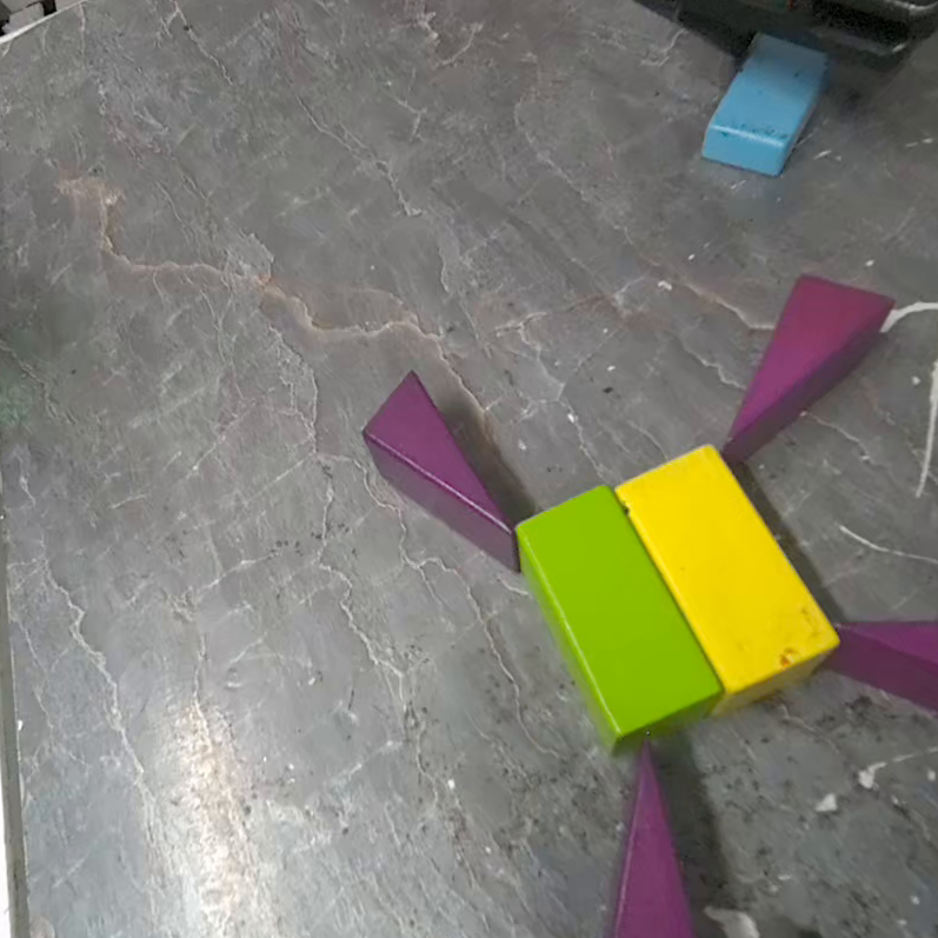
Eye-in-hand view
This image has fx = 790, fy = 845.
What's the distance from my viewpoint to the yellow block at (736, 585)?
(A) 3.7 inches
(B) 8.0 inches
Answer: B
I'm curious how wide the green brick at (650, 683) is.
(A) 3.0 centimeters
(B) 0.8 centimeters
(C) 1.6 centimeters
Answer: A
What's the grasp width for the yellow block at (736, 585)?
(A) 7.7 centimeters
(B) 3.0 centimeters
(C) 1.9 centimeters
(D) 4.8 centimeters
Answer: B
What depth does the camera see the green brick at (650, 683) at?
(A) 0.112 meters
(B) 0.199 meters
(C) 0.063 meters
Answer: B
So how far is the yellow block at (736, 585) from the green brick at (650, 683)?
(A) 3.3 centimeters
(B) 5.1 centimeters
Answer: A
